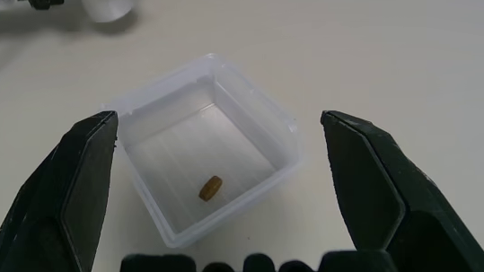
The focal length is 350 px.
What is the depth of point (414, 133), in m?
0.247
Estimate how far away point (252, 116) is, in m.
0.269
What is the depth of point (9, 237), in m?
0.072
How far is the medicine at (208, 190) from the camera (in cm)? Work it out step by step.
Actual size ≈ 1.9 cm
Opposite edges: (201, 199), (219, 178)
Size in the image = √((219 − 201)² + (199 − 178)²) = 28 px
Depth = focal length × actual size ÷ size in the image = 350 × 1.9 ÷ 28 = 23.8 cm
